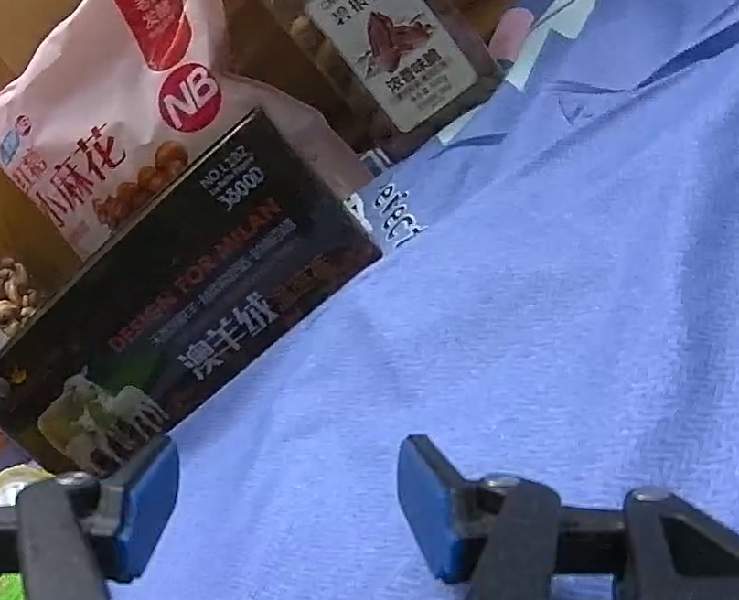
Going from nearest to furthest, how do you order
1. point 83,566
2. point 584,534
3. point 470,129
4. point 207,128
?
point 83,566 < point 584,534 < point 470,129 < point 207,128

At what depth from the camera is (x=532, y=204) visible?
23.1 cm

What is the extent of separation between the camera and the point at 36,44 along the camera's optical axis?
44.5 centimetres

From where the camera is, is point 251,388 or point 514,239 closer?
point 514,239

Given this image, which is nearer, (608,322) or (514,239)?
(608,322)

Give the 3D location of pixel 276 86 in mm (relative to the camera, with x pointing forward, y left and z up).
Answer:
(443, 61, 145)

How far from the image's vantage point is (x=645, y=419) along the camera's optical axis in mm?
141

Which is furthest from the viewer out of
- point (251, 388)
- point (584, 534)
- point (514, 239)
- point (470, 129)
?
point (470, 129)

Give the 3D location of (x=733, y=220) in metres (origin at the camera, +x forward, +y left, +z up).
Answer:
(0.163, -0.098, 0.020)

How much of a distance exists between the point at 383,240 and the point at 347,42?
0.443 feet

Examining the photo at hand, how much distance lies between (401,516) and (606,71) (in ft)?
0.73

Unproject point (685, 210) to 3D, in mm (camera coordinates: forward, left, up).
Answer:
(177, -90, 24)

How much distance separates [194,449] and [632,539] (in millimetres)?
217

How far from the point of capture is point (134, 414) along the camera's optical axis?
30.6 centimetres

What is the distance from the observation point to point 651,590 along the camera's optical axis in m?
0.07

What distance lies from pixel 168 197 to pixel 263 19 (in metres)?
0.21

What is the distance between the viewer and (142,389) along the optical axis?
302 mm

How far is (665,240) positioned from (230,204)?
7.01 inches

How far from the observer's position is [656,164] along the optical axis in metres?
0.20

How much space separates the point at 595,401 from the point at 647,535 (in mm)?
79

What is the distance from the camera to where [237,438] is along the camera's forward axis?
0.821ft

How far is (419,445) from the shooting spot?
0.12m

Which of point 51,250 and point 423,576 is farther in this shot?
point 51,250
